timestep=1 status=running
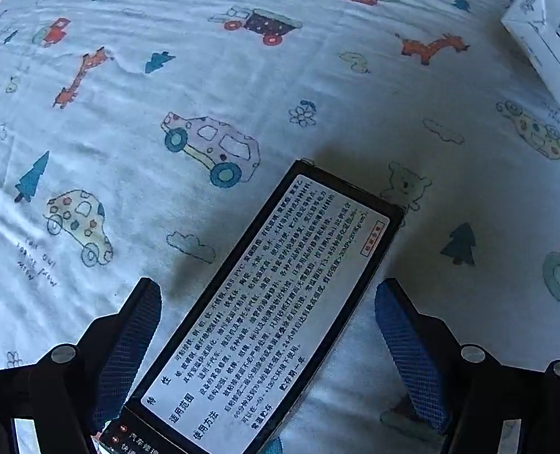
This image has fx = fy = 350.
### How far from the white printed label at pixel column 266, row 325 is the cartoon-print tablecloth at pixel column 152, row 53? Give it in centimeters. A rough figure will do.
17

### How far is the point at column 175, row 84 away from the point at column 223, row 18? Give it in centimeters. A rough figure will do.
6

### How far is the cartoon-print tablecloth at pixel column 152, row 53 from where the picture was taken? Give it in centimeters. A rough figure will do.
18

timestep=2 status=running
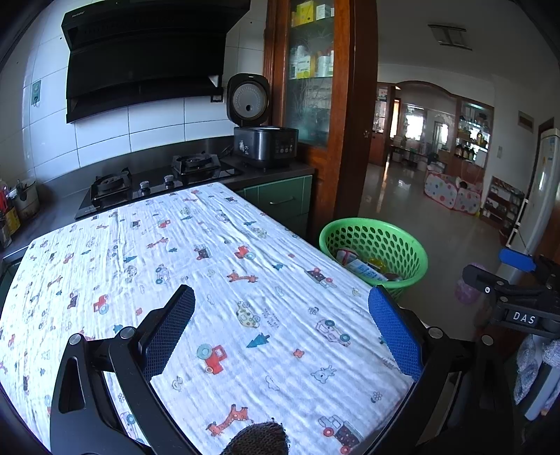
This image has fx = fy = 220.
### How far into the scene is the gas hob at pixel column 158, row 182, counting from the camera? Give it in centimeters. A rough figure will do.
80

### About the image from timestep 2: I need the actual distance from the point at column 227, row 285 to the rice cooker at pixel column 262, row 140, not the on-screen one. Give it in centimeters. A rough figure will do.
73

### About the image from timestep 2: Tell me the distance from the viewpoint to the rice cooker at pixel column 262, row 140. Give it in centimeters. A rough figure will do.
88

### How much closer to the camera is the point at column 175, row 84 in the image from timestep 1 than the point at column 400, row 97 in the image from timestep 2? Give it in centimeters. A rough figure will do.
379

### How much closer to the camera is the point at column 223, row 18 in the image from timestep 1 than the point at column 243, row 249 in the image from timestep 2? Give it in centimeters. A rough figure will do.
22

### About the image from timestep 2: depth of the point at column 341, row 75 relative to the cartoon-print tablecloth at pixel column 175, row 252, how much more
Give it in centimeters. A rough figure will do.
40

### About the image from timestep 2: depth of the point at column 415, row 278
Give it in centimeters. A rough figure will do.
36

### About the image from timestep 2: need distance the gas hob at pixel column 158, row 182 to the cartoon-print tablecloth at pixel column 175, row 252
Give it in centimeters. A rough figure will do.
58

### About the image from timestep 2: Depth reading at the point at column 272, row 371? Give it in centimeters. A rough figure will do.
20

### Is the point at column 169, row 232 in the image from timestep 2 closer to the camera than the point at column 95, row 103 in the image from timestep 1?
No

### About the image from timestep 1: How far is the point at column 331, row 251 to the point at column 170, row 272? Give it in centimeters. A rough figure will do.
6

